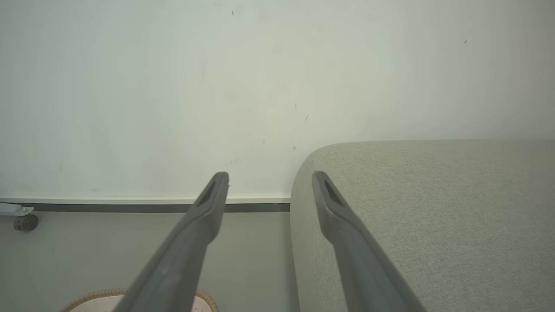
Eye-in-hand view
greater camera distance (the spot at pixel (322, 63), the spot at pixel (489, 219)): The spot at pixel (322, 63).
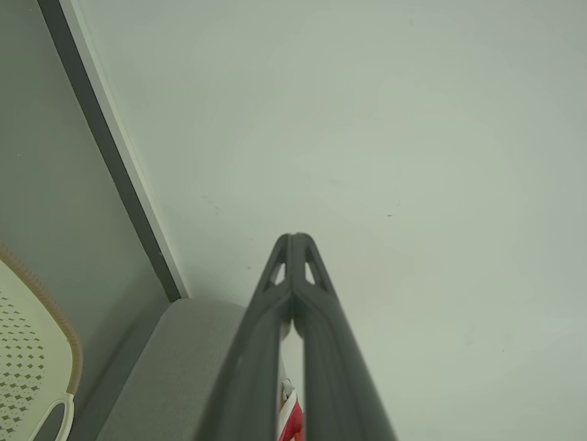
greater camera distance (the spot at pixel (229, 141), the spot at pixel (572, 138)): The spot at pixel (229, 141).
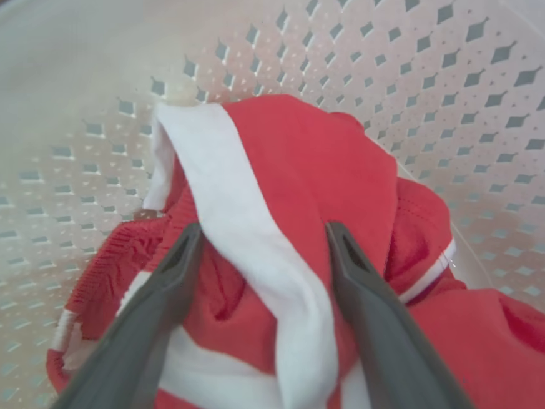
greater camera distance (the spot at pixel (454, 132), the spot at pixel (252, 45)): The spot at pixel (454, 132).
